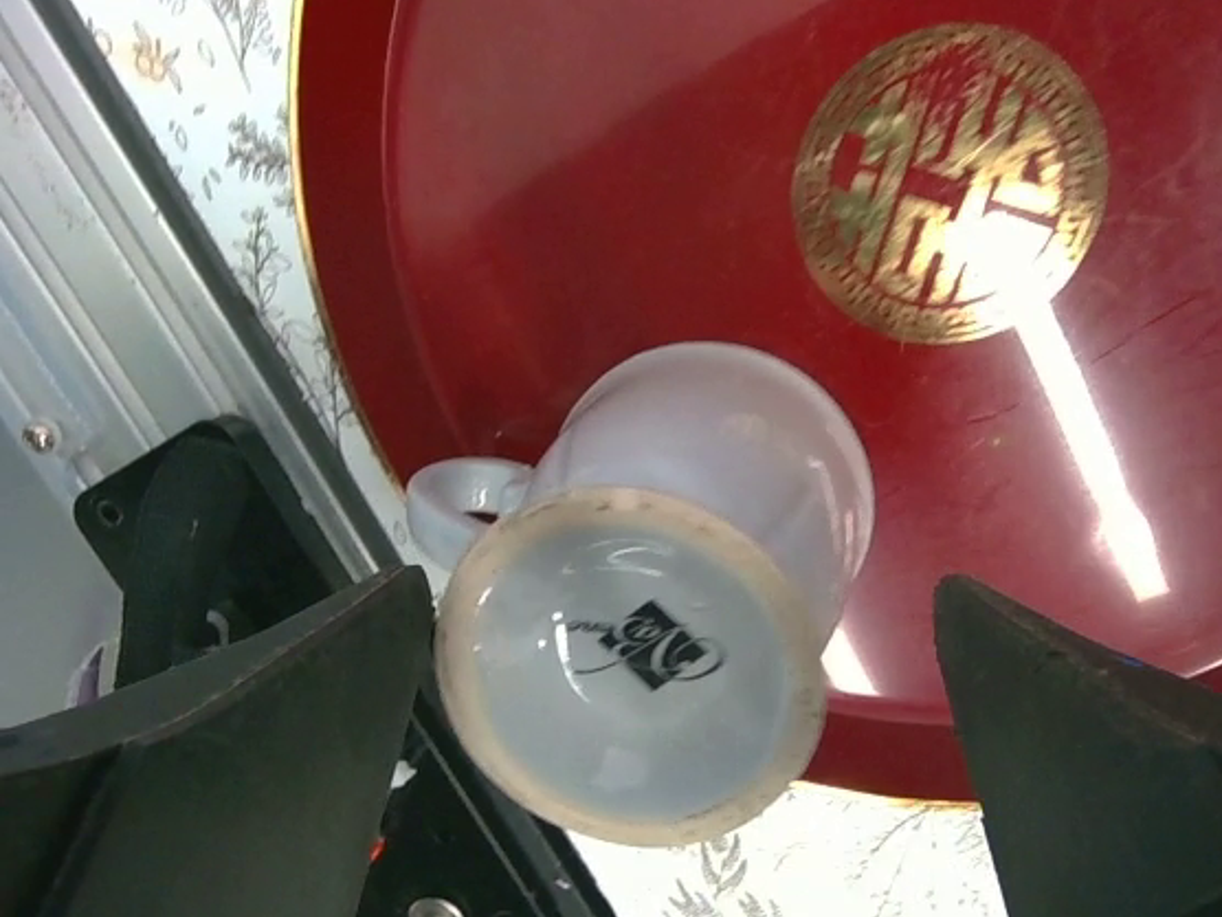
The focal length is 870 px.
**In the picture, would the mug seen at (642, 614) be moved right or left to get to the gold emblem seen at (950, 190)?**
right

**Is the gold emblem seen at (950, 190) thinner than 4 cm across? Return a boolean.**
false

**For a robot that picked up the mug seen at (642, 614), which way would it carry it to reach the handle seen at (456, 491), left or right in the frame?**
left

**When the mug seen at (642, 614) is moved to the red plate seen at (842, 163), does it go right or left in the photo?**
right

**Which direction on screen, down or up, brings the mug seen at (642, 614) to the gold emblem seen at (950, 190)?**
up

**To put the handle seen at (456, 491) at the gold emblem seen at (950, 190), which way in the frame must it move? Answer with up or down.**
up

